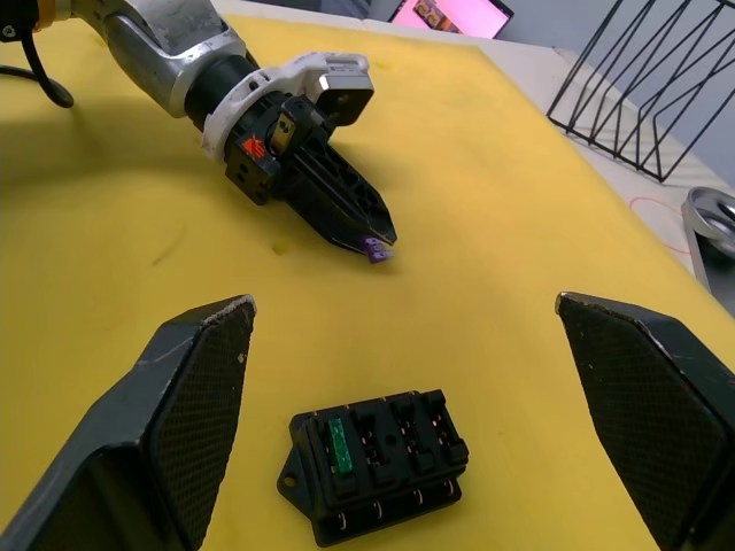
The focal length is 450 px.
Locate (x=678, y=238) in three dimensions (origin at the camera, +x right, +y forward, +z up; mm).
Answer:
(319, 474, 35)

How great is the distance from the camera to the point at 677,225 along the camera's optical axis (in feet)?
1.614

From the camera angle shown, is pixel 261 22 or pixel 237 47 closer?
pixel 237 47

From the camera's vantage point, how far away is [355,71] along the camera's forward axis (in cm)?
28.8

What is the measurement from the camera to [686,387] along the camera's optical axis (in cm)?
6.5

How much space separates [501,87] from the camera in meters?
0.527

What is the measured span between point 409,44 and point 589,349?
1.713 feet

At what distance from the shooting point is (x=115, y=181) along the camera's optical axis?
0.257 metres

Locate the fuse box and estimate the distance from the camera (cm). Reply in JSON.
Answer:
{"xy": [379, 465], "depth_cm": 16.9}

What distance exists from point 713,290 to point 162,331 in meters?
0.491

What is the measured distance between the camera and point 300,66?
0.265m

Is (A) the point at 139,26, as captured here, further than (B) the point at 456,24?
No

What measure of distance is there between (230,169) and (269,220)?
1.44 inches

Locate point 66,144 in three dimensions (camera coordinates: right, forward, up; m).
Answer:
(-0.179, 0.265, 0.075)

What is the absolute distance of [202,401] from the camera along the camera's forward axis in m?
0.072

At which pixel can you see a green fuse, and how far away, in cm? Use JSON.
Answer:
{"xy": [341, 444], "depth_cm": 16.8}

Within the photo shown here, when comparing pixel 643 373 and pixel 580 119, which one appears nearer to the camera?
pixel 643 373

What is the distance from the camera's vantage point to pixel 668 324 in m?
0.075

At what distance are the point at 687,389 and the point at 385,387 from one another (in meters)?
0.169
